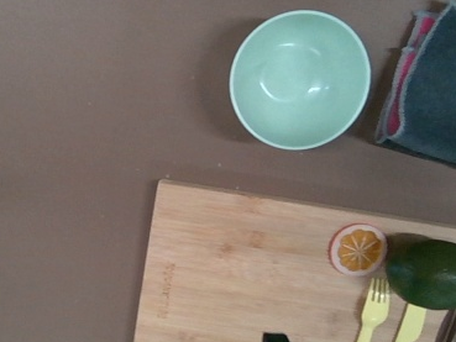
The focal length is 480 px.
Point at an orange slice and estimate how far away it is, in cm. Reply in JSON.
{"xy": [358, 245], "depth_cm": 48.7}
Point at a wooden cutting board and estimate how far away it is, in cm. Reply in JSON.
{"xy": [237, 269], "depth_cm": 50.8}
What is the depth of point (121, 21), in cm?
46.1
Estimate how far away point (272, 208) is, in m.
0.49
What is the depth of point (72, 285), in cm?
54.2
